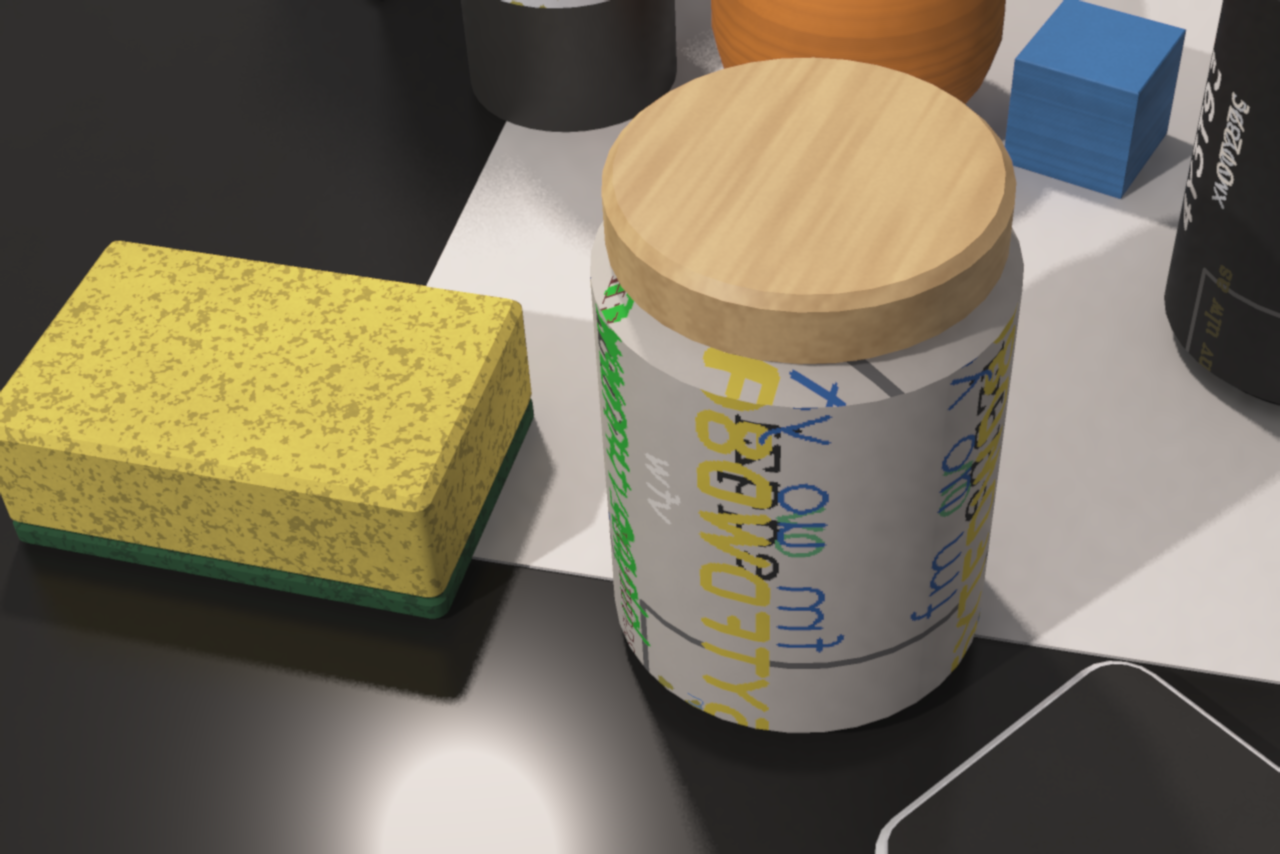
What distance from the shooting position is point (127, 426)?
399mm

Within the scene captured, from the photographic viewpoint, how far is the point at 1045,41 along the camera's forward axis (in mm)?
492

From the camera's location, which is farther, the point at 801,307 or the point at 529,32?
the point at 529,32

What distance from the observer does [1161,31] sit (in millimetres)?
493

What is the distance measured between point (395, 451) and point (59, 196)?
18.2cm

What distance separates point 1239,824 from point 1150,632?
53 millimetres

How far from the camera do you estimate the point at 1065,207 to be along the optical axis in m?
0.496

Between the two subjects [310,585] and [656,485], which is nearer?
[656,485]

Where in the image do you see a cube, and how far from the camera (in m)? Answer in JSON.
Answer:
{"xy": [1093, 96], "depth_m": 0.482}

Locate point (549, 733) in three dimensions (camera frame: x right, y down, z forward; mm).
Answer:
(-18, 62, 383)

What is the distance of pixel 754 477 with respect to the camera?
0.324 m

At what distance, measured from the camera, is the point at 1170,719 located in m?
0.369

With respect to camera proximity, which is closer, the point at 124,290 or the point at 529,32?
the point at 124,290

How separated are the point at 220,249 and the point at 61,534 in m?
0.108

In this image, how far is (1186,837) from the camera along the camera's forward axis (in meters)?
0.350

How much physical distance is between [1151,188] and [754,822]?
22.4cm

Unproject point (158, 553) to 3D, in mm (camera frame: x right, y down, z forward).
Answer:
(-105, 28, 414)

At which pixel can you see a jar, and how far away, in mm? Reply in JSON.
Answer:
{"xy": [804, 385], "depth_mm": 310}

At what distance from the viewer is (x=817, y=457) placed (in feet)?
1.045
